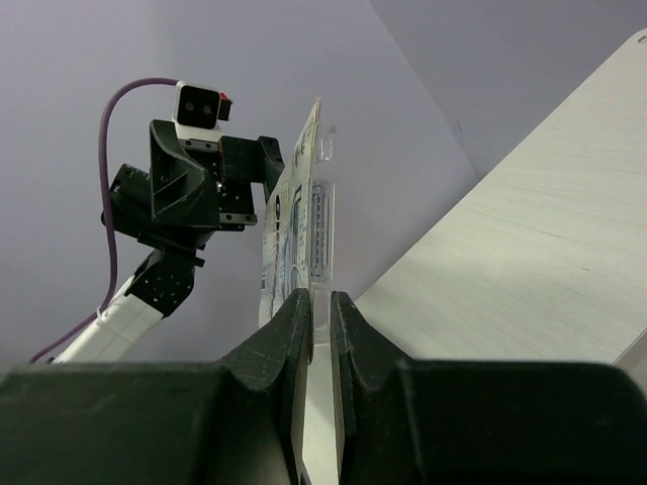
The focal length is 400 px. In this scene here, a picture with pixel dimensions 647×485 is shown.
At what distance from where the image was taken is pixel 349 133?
856 millimetres

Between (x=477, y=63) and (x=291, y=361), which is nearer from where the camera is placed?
(x=291, y=361)

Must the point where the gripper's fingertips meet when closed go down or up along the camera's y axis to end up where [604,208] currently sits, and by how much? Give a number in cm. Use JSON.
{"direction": "up", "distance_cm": 4.1}

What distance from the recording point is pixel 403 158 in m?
0.920

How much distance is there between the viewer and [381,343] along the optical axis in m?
0.091

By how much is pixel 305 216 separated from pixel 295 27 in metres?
0.732

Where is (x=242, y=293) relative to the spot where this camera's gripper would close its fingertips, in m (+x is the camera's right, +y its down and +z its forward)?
(-0.168, 0.094, 0.707)

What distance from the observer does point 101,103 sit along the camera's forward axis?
680 millimetres

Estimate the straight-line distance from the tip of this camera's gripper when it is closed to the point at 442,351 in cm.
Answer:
15.6

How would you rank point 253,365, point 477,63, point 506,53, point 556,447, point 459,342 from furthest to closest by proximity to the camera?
point 477,63, point 506,53, point 459,342, point 253,365, point 556,447

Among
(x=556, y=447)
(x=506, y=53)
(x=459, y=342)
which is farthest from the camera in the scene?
(x=506, y=53)

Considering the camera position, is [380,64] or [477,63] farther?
[380,64]

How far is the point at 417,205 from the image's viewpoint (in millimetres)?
964

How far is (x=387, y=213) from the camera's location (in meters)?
0.940

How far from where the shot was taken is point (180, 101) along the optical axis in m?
0.403

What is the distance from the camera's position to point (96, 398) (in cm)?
3.2

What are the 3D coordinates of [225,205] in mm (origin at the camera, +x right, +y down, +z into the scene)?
(-94, -35, 393)

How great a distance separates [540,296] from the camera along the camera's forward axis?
24.9cm

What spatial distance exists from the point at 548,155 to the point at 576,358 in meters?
0.201

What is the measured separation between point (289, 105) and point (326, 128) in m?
0.090

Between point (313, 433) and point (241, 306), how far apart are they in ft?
1.963

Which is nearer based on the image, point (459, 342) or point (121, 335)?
point (459, 342)

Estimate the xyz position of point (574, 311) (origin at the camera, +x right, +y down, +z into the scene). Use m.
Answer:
(0.146, 0.041, 0.228)

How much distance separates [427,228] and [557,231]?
0.722 meters

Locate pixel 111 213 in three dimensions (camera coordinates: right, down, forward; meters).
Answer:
(-0.233, -0.031, 0.440)

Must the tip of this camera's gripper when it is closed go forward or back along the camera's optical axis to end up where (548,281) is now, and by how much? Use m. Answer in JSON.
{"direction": "forward", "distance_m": 0.104}

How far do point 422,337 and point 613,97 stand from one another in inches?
10.67
